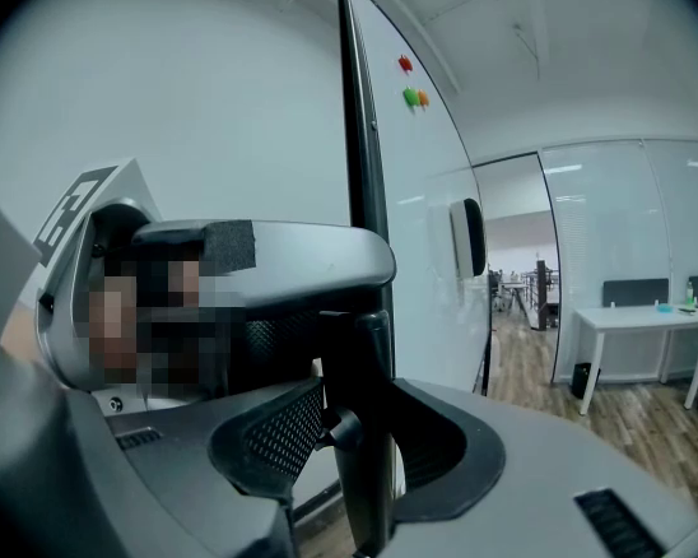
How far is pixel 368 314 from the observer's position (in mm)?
88

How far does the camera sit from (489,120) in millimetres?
1447

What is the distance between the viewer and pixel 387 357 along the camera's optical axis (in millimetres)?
88

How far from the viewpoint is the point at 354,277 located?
7.1 centimetres

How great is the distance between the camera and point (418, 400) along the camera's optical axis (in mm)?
69

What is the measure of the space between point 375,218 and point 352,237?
0.022 meters

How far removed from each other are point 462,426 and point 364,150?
0.416ft

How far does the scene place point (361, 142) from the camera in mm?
90

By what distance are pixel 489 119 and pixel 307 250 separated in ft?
8.945

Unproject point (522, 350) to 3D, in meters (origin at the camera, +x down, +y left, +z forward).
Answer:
(1.002, -2.381, 1.969)

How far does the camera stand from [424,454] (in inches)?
2.33

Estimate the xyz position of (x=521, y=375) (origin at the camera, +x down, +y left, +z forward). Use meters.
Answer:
(1.049, -1.846, 1.487)

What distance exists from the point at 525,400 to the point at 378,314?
2109 millimetres

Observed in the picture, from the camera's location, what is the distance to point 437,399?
0.223 feet

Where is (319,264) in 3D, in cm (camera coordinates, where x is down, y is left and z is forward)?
(-0.5, 1.0, 6.6)

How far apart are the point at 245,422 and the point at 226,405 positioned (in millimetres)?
13

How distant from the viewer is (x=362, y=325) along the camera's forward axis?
8.6 centimetres

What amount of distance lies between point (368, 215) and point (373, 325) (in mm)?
52
